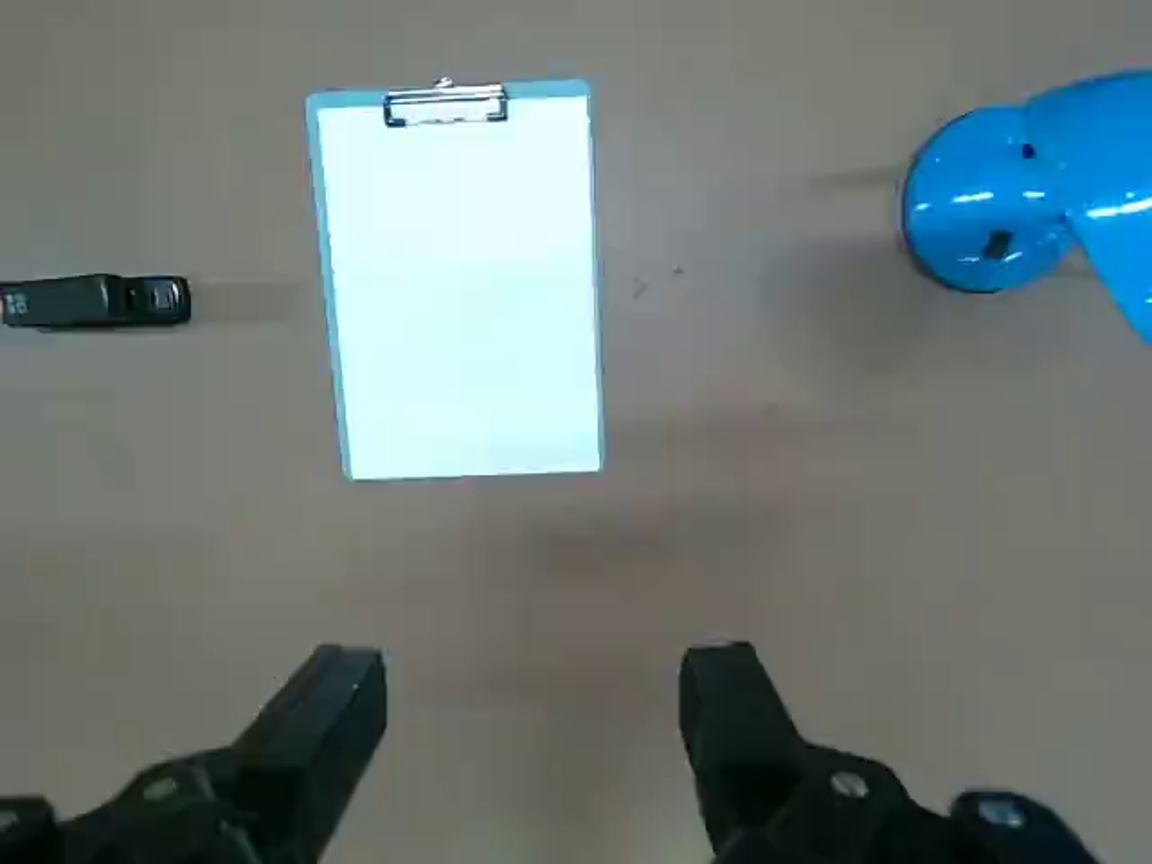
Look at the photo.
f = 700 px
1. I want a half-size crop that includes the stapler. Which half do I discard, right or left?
Right.
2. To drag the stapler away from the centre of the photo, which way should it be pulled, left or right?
Left.
